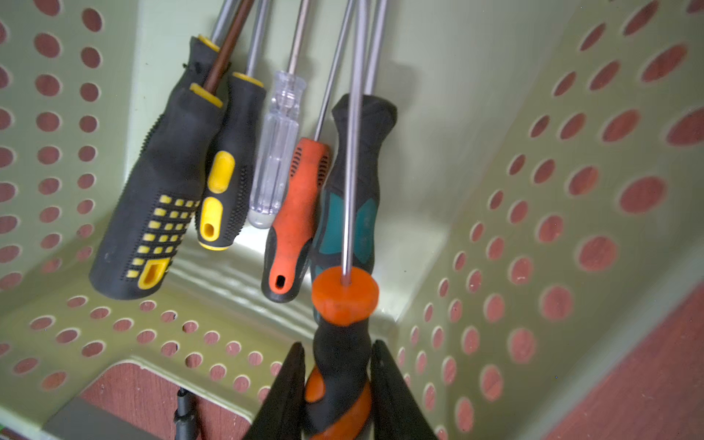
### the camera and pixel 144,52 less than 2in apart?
Nope

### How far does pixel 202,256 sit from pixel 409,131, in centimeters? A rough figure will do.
About 15cm

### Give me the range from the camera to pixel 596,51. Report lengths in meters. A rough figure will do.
About 0.08m

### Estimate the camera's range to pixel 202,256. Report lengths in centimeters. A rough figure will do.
About 16cm

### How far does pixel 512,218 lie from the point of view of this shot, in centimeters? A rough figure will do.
About 9cm

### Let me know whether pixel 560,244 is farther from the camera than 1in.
Yep

